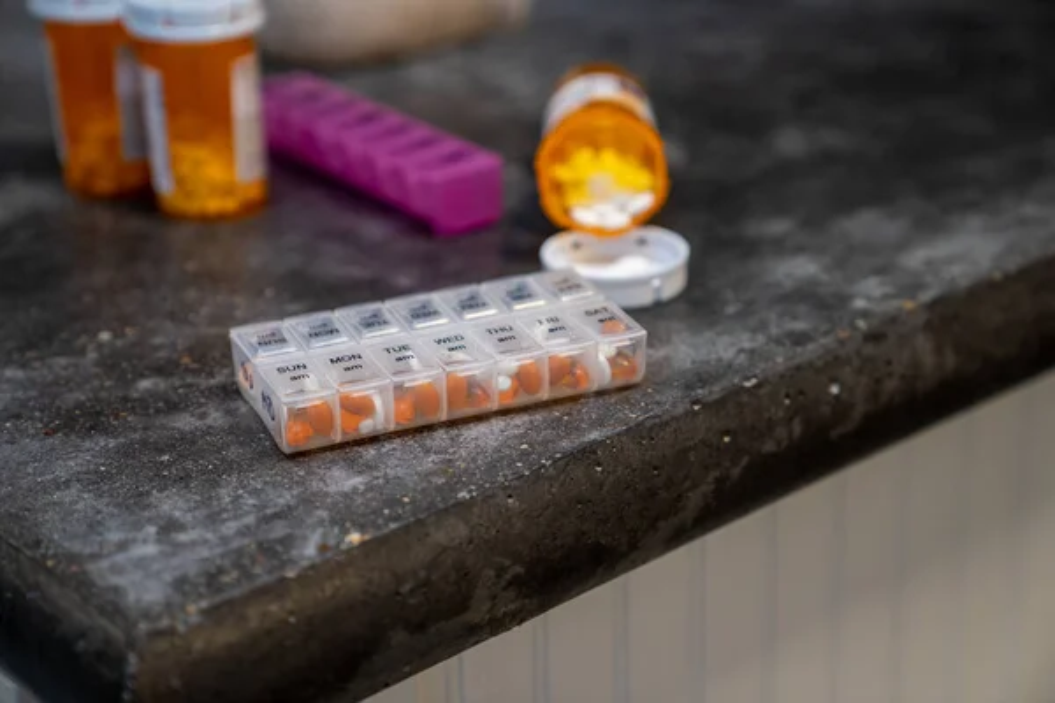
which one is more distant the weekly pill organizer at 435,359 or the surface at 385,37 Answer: The surface at 385,37.
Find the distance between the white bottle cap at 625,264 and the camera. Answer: Approximately 82.6 centimetres.
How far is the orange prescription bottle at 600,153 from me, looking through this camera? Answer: Approximately 84.2 centimetres.
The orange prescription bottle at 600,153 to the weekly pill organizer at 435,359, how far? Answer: Approximately 15.3 centimetres.
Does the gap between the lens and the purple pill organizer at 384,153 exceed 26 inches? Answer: Yes.
